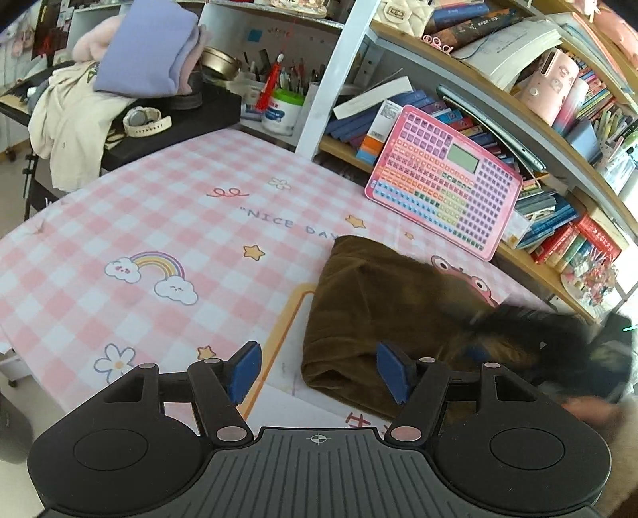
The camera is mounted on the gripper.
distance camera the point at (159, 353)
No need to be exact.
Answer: 21cm.
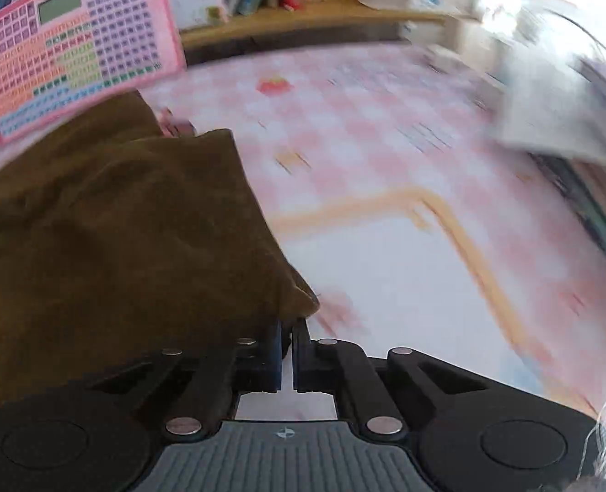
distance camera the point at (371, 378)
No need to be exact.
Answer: 7cm.
